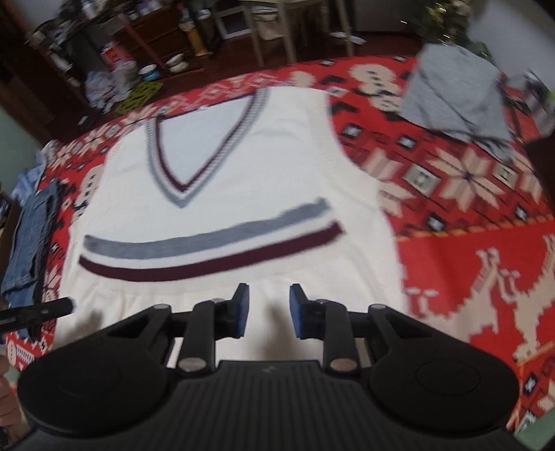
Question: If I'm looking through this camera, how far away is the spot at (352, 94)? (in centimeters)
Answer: Around 31.7 centimeters

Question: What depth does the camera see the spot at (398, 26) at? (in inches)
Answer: Around 43.2 inches

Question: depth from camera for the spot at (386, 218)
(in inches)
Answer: Around 9.0 inches

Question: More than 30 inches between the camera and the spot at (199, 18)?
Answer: Yes

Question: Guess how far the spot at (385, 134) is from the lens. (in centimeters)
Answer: Around 27.6 centimeters

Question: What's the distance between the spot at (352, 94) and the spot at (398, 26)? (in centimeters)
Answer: Around 151.5 centimeters

